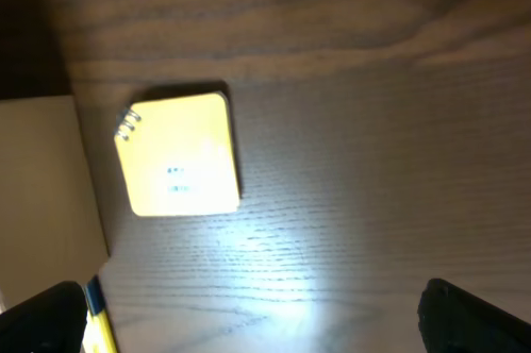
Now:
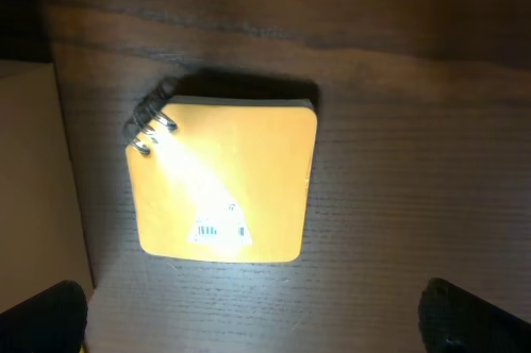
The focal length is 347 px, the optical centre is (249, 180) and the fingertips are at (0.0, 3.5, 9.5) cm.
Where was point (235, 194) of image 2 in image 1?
[186, 159]
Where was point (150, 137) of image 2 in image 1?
[127, 127]
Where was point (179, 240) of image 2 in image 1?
[157, 200]
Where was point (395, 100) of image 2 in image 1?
[276, 83]
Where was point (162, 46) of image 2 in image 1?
[132, 74]
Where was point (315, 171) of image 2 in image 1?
[239, 141]
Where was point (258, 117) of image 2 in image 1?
[187, 104]
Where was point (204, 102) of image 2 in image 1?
[156, 100]
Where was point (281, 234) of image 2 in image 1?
[222, 186]
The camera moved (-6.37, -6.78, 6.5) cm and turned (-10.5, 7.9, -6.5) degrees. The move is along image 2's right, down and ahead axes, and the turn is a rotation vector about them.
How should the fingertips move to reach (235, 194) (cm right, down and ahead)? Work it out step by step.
In image 1: (186, 159)
Lens distortion: small
Without the rotation = (186, 159) rotated by (10.5, -7.9, 6.5) degrees = (139, 81)
Disparity in y = 81 - 194 = -113 px
Pixels from centre = 81 - 180 = -99 px
Depth = (focal length · move down - pixels from centre · move ahead) / disparity = (347 · (-6.78) - (-99) · 6.5) / (-113) = (-2352.66 - (-643.5)) / (-113) = -1709.16 / (-113) = 15.1 cm
Right of the camera = (x - centre x) · depth / focal length = (235 - 249) · 15.1 / 347 = -0.6 cm
Down from the camera = (y - centre y) · depth / focal length = (194 - 180) · 15.1 / 347 = 0.6 cm
Offset = (right, down, depth) - fingertips = (-0.6, 0.6, 15.1) - (0.0, 3.5, 9.5) = (-0.6, -2.9, 5.6) cm
Between the fingers? no
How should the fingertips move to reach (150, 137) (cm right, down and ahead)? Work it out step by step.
In image 1: (127, 127)
Lens distortion: small
Without the rotation = (127, 127) rotated by (10.5, -7.9, 6.5) degrees = (74, 35)
Disparity in y = 35 - 137 = -102 px
Pixels from centre = 35 - 180 = -145 px
Depth = (focal length · move down - pixels from centre · move ahead) / disparity = (347 · (-6.78) - (-145) · 6.5) / (-102) = (-2352.66 - (-942.5)) / (-102) = -1410.16 / (-102) = 13.8 cm
Right of the camera = (x - centre x) · depth / focal length = (150 - 249) · 13.8 / 347 = -3.9 cm
Down from the camera = (y - centre y) · depth / focal length = (137 - 180) · 13.8 / 347 = -1.7 cm
Offset = (right, down, depth) - fingertips = (-3.9, -1.7, 13.8) - (0.0, 3.5, 9.5) = (-3.9, -5.2, 4.3) cm
Between the fingers? no
